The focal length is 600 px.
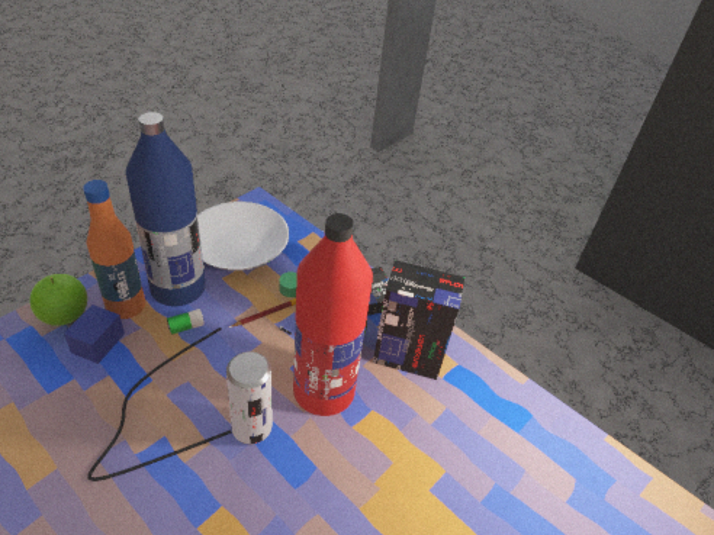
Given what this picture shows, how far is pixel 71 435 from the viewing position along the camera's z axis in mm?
772

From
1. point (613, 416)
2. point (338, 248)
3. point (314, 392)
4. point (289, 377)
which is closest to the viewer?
point (338, 248)

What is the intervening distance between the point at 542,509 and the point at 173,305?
599 mm

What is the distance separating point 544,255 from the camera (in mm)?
2164

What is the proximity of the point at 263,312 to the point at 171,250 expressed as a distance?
0.17 m

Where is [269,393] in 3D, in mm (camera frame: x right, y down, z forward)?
(-107, 153, 733)

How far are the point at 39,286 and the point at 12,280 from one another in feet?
3.85

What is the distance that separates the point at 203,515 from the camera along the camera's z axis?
0.72 meters

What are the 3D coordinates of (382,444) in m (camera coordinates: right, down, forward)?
(0.034, 0.235, 0.806)

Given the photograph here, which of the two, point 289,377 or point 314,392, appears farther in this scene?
point 289,377

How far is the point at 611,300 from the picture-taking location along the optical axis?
2031 millimetres

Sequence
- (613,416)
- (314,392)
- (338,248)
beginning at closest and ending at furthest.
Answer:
(338,248), (314,392), (613,416)

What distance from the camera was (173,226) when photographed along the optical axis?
832 mm

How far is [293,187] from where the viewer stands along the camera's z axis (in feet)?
7.61

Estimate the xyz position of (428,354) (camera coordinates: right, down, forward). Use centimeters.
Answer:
(10.1, 12.2, 85.3)

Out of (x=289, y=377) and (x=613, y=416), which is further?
(x=613, y=416)

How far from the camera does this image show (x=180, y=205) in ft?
2.68

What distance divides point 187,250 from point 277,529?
403 mm

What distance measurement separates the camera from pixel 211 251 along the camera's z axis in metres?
1.03

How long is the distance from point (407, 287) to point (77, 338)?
1.512ft

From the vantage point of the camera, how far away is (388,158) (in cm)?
251.9

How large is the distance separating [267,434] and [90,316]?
312 mm

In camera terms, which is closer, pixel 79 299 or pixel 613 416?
pixel 79 299
